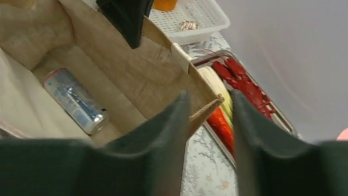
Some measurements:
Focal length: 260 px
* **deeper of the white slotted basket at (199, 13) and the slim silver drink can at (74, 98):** the white slotted basket
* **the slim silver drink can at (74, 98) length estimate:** 5.5 inches
